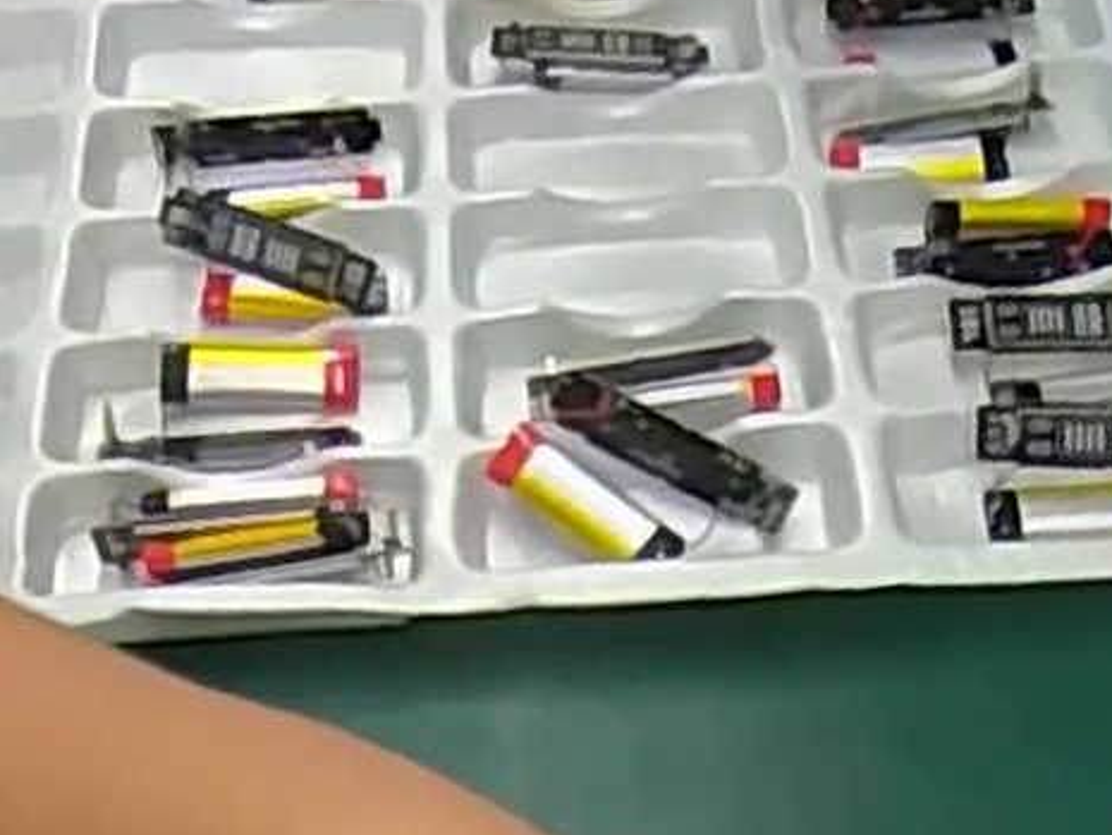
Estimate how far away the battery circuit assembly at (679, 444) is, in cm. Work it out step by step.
Opposite edges: (534, 379), (788, 515)
True span ≈ 7.6 cm
Span in pixels = √((788 - 534)² + (515 - 379)²) = 288 px
Focal length ≈ 1910 px
Distance = focal length · true span / span in pixels = 1910 · 7.6 / 288 = 50.4 cm
